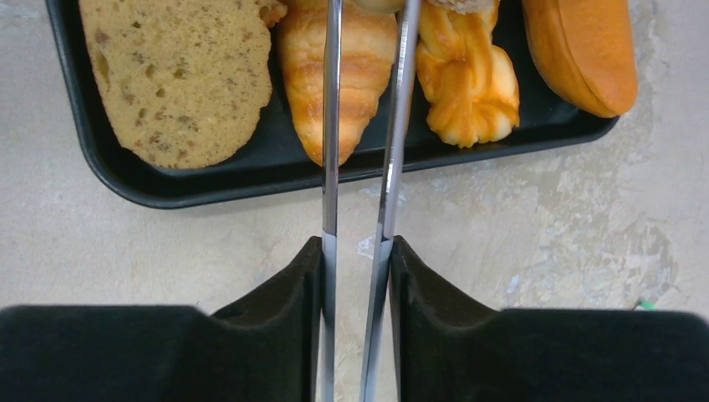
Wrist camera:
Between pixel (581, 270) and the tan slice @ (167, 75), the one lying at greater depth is pixel (581, 270).
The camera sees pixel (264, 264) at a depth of 222 millimetres.
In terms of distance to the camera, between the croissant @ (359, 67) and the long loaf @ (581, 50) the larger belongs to the long loaf.
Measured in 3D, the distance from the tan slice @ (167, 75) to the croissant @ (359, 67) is 92 millimetres.
